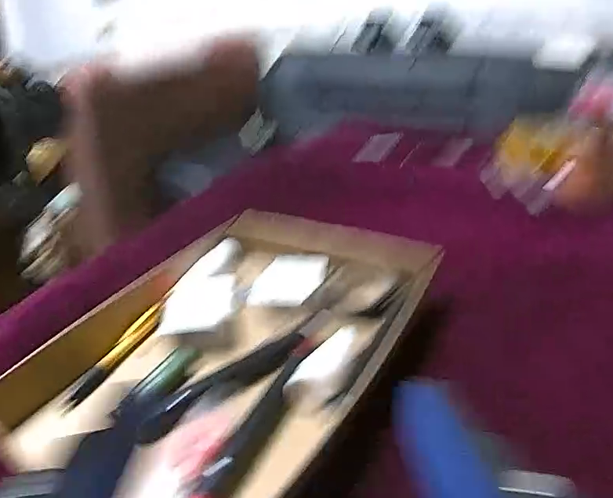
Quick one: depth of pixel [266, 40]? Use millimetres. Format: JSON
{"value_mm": 2009}
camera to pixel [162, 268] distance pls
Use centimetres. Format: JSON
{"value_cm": 39.9}
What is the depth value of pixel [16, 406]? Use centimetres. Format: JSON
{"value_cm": 28.1}
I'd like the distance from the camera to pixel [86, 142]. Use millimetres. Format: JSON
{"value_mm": 1357}
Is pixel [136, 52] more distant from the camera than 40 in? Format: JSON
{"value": true}
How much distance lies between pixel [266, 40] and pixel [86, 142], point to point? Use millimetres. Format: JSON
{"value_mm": 1016}
